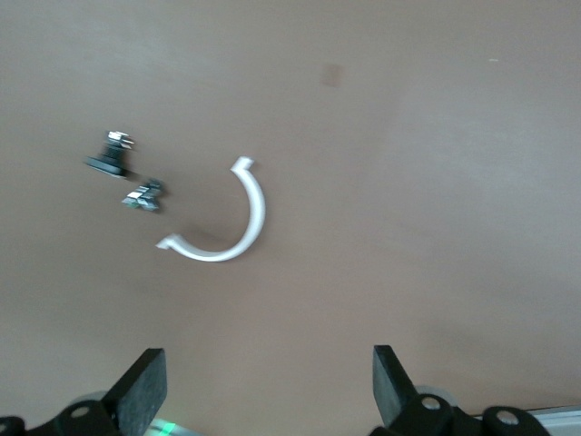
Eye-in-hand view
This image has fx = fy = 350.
What's the camera depth reading for point column 264, row 211? Round it. ~0.53 meters
What distance separates point column 110, row 138 from the camera? Round it. ~0.53 meters
Tell me if point column 426, row 379 is nearer to the camera than 0.3 meters. (yes/no) no
